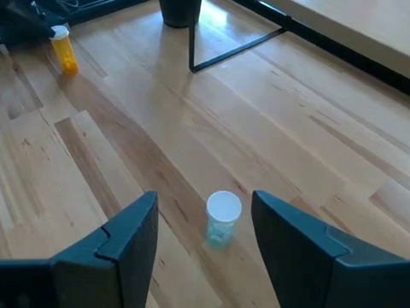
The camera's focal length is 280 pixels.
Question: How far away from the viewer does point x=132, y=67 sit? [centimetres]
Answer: 41.4 cm

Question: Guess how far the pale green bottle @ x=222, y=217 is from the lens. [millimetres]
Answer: 205 mm

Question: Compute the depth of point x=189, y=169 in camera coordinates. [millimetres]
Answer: 304 mm

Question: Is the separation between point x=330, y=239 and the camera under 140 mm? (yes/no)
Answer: yes

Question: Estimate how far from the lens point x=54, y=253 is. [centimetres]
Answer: 23.9 cm

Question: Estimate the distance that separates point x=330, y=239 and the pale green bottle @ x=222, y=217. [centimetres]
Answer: 13.9 cm

